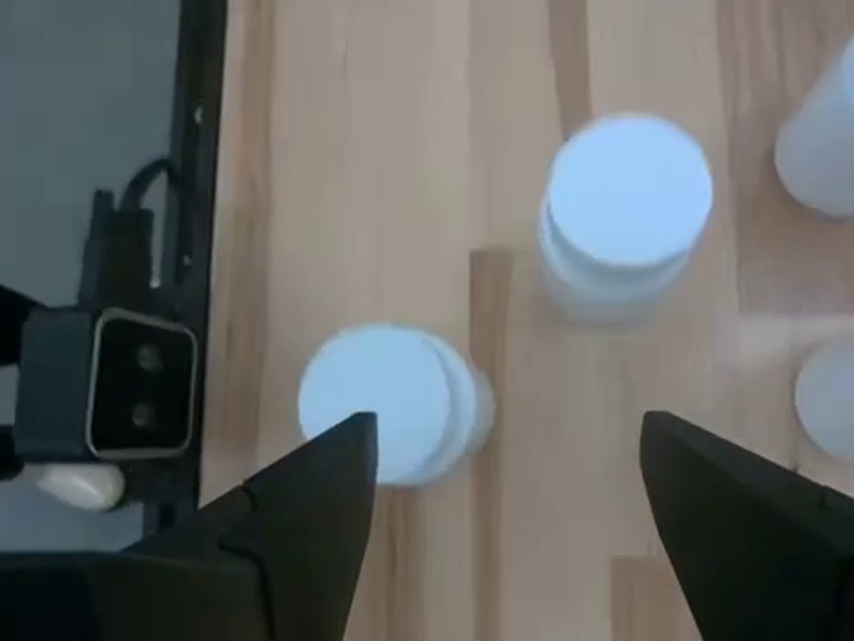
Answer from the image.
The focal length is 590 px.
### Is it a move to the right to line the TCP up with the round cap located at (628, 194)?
yes

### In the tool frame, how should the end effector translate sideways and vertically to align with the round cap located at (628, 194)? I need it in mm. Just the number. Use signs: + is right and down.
28, -38

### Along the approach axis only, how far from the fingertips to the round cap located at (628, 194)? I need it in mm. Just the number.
36

